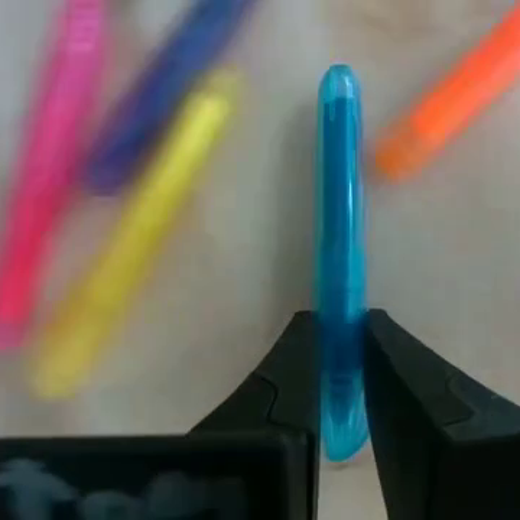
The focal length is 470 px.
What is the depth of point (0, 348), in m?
0.116
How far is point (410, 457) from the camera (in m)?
0.072
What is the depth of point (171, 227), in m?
0.113
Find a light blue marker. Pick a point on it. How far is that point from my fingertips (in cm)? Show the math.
Where the fingertips would meet: at (348, 337), depth ≈ 10.9 cm
Light blue marker: at (338, 189), depth ≈ 10.1 cm
Forward = object depth - fingertip depth = 10.1 - 10.9 = -0.8 cm
Right of the fingertips ≈ -0.3 cm
Down from the fingertips ≈ -3.3 cm
Total distance = √(forward² + right² + down²) = √((-0.8)² + (-0.3)² + (-3.3)²) = 3.4 cm
